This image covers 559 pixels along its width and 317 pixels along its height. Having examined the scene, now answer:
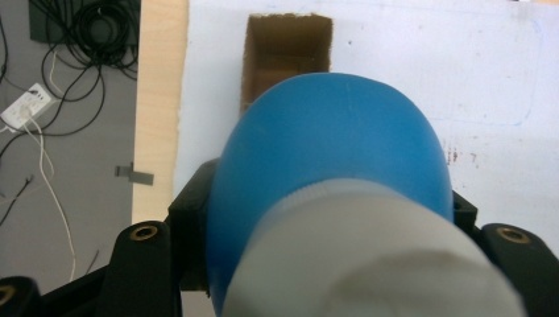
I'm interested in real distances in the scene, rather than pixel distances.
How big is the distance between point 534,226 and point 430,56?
1.175ft

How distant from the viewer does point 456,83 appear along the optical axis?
1.591 ft

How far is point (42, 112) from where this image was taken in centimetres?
117.2

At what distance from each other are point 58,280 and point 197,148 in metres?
1.216

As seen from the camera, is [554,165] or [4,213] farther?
[4,213]

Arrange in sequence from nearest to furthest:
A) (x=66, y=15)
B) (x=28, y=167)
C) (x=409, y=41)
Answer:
(x=409, y=41), (x=66, y=15), (x=28, y=167)

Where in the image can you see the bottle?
(330, 145)

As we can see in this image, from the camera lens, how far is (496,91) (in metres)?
0.486

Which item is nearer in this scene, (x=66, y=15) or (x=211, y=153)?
(x=211, y=153)

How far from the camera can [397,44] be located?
18.90 inches

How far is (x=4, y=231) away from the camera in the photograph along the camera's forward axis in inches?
48.08

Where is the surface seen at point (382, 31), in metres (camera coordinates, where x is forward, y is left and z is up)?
(0.478, -0.173, 0.215)

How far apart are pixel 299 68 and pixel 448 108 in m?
0.266

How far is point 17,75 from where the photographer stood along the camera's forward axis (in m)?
1.151

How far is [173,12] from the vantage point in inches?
19.43

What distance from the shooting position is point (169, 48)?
50.1 cm

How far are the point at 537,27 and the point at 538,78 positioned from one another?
8.4 cm

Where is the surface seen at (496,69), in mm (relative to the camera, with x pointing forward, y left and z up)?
(482, -368, 152)
